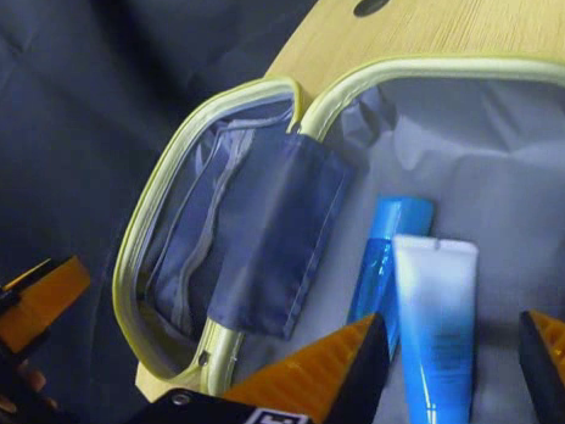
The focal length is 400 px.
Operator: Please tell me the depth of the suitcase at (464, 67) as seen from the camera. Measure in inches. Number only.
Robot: 7.6
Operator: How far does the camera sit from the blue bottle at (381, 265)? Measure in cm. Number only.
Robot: 22.1
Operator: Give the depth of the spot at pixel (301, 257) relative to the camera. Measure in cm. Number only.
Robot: 26.0
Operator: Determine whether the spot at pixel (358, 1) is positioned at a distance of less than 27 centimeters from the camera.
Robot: no
